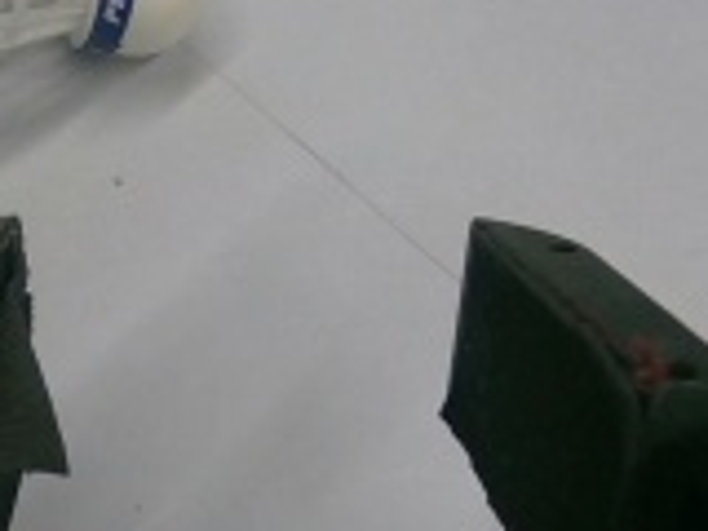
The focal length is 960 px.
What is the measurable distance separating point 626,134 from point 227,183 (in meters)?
0.085

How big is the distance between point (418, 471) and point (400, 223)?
0.048 metres

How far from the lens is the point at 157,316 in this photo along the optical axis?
17.0 centimetres

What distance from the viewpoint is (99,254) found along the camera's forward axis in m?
0.171

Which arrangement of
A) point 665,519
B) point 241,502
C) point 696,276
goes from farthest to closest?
point 696,276 > point 241,502 > point 665,519

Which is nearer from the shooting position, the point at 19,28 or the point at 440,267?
the point at 19,28

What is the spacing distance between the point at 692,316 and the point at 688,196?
1.03 inches

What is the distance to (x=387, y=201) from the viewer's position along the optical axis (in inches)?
7.55

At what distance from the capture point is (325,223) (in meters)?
0.186

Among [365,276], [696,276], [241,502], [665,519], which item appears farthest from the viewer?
[696,276]

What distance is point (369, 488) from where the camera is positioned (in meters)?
0.169

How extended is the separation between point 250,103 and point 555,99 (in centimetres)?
6.4

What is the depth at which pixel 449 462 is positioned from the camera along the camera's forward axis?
175 millimetres

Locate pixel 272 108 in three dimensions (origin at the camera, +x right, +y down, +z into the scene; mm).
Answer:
(-17, -31, 193)

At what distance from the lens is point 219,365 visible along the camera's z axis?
170mm

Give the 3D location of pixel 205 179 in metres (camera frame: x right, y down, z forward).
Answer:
(-0.028, -0.016, 0.183)

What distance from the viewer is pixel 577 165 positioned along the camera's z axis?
20.7 cm

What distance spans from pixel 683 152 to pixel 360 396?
90 millimetres

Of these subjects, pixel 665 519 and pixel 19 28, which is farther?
pixel 19 28

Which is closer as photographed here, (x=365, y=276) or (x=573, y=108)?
(x=365, y=276)

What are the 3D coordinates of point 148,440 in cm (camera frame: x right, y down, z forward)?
(-3.5, 3.0, 16.1)

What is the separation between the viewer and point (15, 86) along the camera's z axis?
7.05 inches
